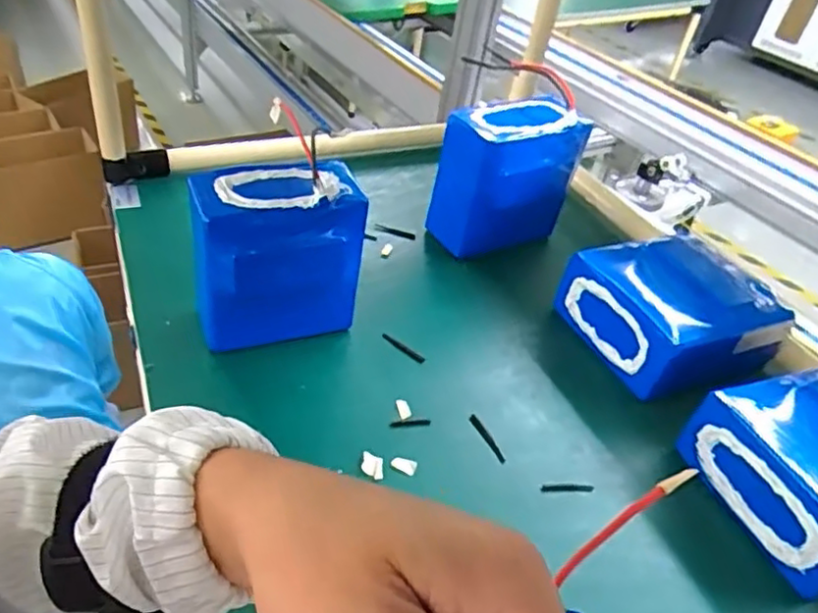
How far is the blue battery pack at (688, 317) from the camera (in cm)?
64.3
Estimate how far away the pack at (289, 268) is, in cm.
62.3
